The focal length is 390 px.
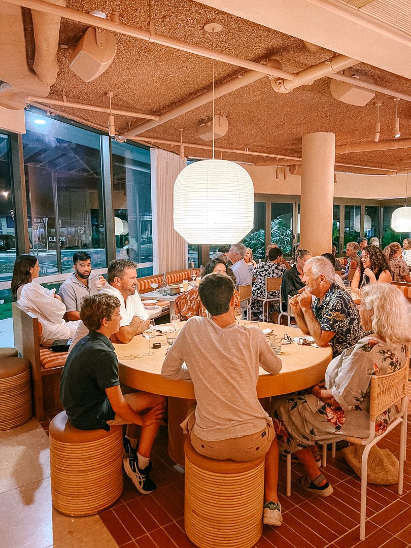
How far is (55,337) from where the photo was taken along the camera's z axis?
4207mm

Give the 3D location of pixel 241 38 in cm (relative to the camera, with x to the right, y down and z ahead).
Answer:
(31, -201, 336)

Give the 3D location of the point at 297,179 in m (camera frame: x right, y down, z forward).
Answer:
(2.69, -2.75, 11.48)

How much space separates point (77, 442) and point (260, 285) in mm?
4843

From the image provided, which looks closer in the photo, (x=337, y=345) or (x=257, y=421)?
(x=257, y=421)

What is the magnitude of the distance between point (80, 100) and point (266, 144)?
13.3ft

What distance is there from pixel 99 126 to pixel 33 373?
405 centimetres

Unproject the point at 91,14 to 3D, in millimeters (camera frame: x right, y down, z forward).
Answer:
(-789, -1799, 2723)

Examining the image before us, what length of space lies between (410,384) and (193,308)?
110 inches

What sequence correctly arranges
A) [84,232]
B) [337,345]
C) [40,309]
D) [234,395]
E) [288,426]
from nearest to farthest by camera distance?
[234,395] → [288,426] → [337,345] → [40,309] → [84,232]

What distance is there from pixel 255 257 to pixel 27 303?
7.99 metres

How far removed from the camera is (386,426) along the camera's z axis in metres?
2.49

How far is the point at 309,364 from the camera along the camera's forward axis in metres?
2.64

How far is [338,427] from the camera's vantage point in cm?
249

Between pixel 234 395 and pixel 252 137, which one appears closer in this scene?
pixel 234 395

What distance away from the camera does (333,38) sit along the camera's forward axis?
255 cm

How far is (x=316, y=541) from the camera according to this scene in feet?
7.45

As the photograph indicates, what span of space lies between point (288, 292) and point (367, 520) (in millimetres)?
3681

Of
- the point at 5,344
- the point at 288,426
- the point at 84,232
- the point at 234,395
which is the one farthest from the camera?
the point at 84,232

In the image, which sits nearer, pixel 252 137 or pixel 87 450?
pixel 87 450

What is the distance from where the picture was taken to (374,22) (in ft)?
7.44

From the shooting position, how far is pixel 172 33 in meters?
3.27

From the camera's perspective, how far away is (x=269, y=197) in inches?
435
